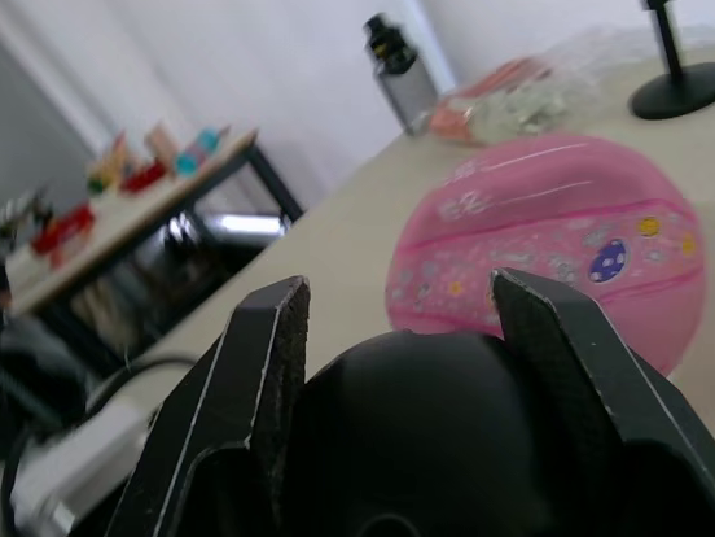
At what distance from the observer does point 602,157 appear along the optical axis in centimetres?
25.2

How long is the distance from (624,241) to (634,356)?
0.200 metres

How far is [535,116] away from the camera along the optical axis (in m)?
0.590

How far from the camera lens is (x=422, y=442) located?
65 mm

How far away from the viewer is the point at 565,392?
0.068 m

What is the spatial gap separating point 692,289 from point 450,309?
0.121m

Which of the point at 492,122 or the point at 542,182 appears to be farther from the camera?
the point at 492,122

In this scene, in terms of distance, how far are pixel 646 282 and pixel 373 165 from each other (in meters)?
0.663

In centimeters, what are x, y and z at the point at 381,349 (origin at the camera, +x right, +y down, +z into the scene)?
(0.4, 1.3, 8.1)

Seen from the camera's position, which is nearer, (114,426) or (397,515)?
(397,515)

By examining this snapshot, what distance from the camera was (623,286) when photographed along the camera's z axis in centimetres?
23.4

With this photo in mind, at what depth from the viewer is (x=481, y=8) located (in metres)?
0.808

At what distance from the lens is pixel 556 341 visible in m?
0.071

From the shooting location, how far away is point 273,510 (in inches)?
2.50

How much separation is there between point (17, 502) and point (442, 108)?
0.649 meters

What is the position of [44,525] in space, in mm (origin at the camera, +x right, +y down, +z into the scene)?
(-111, 91, 178)

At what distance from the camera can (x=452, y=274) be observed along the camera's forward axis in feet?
1.003

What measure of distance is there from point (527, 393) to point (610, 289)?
0.192 m

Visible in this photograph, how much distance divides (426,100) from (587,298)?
792 millimetres

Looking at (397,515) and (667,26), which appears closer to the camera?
(397,515)

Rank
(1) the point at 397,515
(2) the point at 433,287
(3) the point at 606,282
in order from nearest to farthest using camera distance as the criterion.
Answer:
(1) the point at 397,515 < (3) the point at 606,282 < (2) the point at 433,287

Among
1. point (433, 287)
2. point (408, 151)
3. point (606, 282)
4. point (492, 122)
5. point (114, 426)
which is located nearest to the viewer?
point (114, 426)

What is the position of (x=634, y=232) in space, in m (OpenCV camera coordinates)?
(0.132, -0.017, 0.239)
